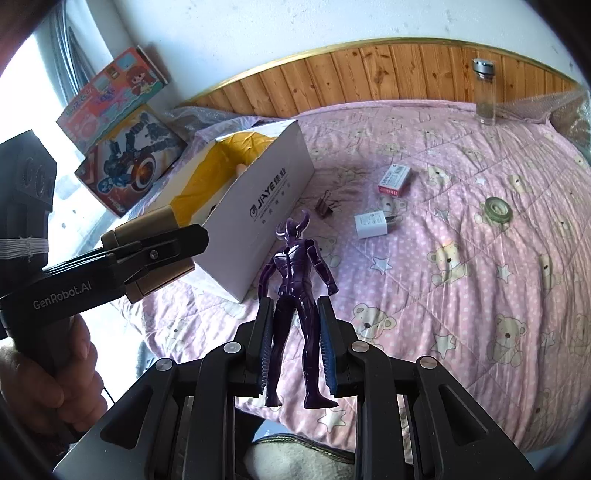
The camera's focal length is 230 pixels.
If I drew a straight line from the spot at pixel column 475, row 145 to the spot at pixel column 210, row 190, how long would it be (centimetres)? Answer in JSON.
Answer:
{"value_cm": 62.0}
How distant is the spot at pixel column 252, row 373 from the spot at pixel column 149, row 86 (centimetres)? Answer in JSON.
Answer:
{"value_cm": 116.1}
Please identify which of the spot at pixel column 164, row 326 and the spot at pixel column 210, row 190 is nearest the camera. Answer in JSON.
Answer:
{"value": "spot at pixel column 164, row 326"}
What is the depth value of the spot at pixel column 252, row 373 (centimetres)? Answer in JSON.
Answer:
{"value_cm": 7.0}
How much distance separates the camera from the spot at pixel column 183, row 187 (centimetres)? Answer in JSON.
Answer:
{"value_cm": 43.4}
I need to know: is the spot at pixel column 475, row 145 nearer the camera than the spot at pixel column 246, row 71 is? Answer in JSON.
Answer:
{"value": true}
